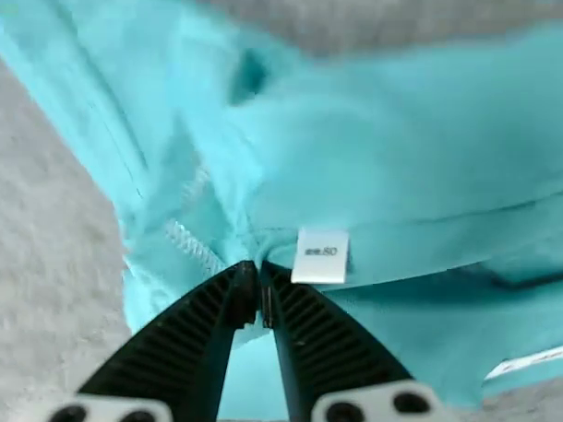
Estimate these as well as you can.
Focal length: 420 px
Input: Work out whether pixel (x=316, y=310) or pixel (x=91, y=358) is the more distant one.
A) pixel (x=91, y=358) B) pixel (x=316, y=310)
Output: A
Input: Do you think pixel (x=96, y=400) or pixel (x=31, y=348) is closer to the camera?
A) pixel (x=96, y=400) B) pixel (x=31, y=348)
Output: A
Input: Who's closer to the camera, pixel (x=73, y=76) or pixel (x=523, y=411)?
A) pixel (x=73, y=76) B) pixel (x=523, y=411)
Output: A
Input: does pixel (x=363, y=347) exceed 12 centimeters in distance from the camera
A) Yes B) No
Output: B
